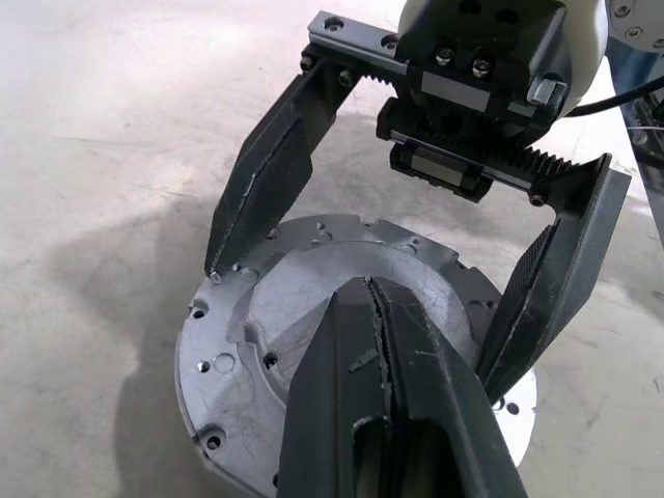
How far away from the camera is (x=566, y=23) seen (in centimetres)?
9.8

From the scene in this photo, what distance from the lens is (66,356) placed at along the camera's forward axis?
0.128 m

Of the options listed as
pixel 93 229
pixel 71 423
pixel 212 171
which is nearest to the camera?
pixel 71 423

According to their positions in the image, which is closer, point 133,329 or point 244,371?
point 244,371

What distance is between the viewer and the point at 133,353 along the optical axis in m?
0.133

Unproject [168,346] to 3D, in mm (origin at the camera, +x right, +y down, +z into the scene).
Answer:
(-54, 32, 135)

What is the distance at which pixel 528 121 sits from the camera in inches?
4.14

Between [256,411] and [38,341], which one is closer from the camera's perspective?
[256,411]

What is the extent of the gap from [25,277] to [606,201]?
188 millimetres

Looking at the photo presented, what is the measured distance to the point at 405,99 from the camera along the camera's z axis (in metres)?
0.133

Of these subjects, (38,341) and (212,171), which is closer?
(38,341)

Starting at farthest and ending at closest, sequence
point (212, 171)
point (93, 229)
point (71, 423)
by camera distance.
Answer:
point (212, 171)
point (93, 229)
point (71, 423)

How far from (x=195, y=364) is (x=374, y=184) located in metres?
0.140

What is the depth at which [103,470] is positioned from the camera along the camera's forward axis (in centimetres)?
11.0

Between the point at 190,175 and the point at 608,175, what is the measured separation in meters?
0.168

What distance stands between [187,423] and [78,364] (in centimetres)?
5.8

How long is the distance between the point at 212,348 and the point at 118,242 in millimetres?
85

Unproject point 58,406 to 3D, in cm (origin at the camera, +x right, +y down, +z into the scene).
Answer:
(-8.0, 4.6, 11.8)

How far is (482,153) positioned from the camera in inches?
5.04

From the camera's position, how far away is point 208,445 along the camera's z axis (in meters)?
0.090

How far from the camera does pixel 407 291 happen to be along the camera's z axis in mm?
87

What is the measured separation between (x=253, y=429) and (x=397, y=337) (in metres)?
0.045

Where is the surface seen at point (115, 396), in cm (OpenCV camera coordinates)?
(-6.6, 4.5, 12.3)
